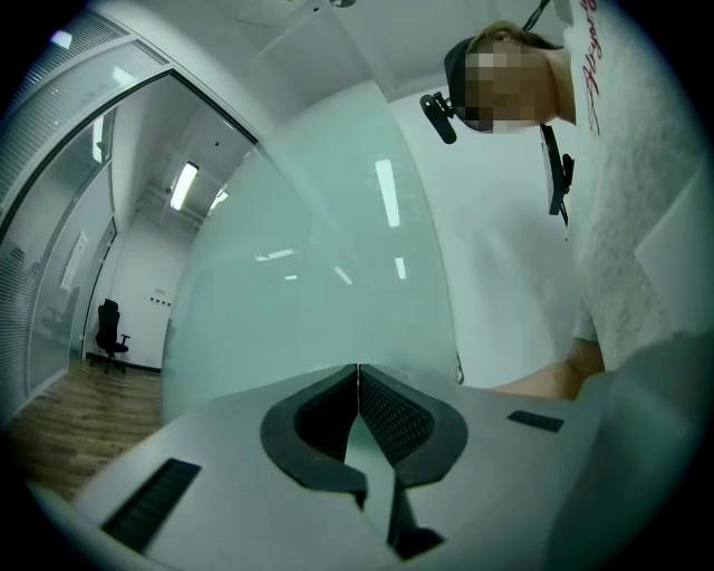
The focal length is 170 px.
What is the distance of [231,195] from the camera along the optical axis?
67.8 centimetres

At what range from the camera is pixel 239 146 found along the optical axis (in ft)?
2.347

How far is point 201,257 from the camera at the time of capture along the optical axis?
1.838ft
